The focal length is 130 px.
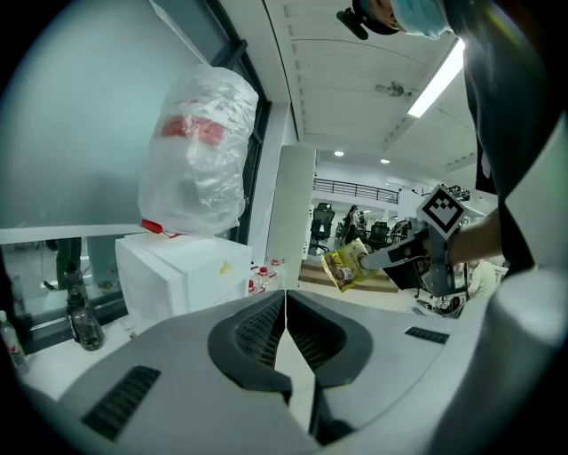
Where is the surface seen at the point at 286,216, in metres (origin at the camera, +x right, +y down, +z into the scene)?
(0.026, -0.119, 1.609)

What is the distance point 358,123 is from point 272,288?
10.918ft

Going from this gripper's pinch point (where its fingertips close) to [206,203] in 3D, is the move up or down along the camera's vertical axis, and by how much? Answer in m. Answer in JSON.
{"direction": "up", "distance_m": 0.100}

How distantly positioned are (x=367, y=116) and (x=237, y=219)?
312.0 centimetres

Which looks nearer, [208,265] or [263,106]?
[208,265]

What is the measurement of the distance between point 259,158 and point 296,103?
138.0cm

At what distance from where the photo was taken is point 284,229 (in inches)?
63.44

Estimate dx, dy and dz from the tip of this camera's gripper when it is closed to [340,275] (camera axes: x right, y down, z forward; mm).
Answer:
(96, 38, 118)

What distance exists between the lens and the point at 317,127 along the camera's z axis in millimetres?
2645

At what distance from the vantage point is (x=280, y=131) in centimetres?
163.5

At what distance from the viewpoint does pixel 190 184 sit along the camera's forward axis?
21.7 centimetres

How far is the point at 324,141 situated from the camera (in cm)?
300.1

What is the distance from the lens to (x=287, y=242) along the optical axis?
1.604m

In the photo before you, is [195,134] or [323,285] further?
[323,285]

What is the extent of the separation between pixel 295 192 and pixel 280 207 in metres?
0.259

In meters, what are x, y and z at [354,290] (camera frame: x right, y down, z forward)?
(1.252, 1.137, 2.096)

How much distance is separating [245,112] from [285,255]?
1477mm

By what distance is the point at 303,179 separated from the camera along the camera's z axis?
1573 millimetres

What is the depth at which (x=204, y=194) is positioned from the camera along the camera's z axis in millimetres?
238

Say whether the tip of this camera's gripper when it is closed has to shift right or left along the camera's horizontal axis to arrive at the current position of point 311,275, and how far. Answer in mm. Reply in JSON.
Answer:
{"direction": "right", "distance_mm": 488}

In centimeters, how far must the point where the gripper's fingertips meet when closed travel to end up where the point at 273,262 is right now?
141.2

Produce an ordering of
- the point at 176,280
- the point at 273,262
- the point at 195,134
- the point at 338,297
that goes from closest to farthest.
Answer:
the point at 176,280, the point at 195,134, the point at 273,262, the point at 338,297

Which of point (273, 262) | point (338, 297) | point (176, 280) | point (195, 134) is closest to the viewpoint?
point (176, 280)

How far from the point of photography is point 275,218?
5.352 feet

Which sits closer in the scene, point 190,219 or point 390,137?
point 190,219

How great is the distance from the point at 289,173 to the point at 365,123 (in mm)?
2225

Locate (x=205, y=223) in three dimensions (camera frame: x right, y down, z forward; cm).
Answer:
(-17.2, -0.6, 27.0)
